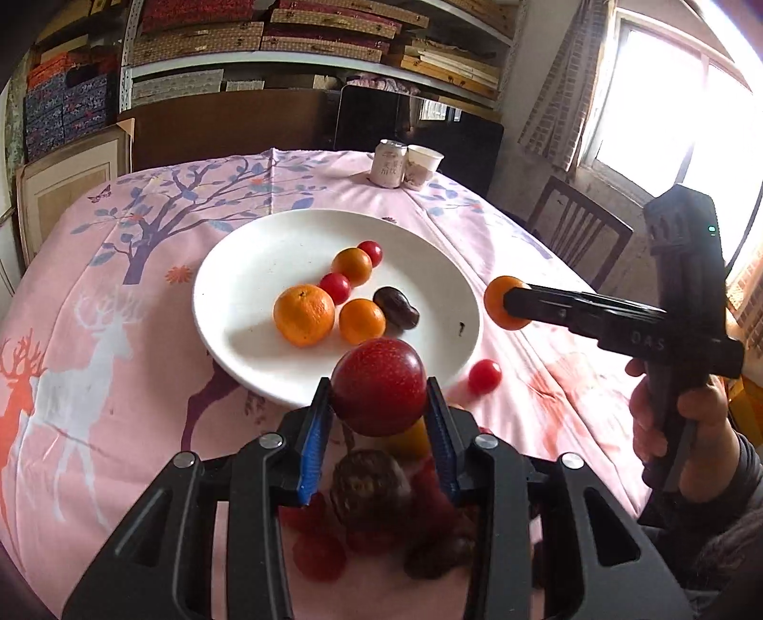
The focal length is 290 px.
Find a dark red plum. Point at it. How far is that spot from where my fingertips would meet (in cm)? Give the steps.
Where the fingertips would meet: at (377, 390), depth: about 13.1 cm
Dark red plum: at (379, 387), depth: about 10.0 cm
Forward = object depth - fingertip depth = 10.0 - 13.1 = -3.1 cm
Right of the fingertips: about 0.1 cm
Down from the fingertips: about -0.9 cm
Distance = sqrt(forward^2 + right^2 + down^2) = sqrt((-3.1)^2 + 0.1^2 + (-0.9)^2) = 3.2 cm
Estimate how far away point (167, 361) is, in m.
0.19
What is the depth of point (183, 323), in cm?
21.9
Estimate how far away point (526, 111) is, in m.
1.21
